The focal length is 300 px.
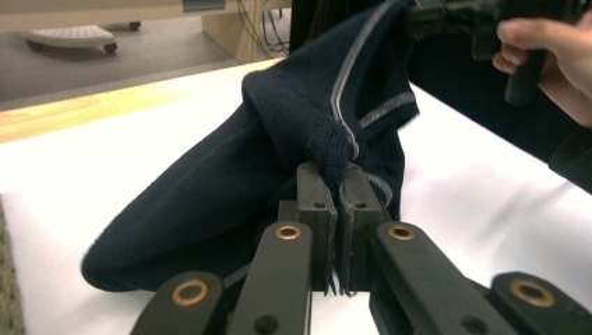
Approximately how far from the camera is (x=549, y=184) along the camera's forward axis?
0.427 metres

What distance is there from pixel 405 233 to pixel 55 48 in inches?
83.29

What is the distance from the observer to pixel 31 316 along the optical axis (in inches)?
8.63

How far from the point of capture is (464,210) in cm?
36.6

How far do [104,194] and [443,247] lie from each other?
1.164 feet

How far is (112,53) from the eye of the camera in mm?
1661

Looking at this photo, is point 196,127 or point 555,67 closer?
point 555,67

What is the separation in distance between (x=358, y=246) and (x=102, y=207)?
11.60 inches

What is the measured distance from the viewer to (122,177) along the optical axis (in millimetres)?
320

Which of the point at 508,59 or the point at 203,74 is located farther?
the point at 203,74

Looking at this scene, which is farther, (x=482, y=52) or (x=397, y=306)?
(x=482, y=52)

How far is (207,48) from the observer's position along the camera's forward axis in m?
1.884

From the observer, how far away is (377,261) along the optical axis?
0.072 metres

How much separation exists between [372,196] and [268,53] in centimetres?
191.7

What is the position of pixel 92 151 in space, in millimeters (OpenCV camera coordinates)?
(-230, -18, 340)

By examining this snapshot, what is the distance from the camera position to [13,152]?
0.320m

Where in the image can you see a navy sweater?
(279, 140)

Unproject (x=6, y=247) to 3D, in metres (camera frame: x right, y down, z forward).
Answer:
(-0.232, 0.064, 0.241)

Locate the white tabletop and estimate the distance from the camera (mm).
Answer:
(475,210), 369 mm
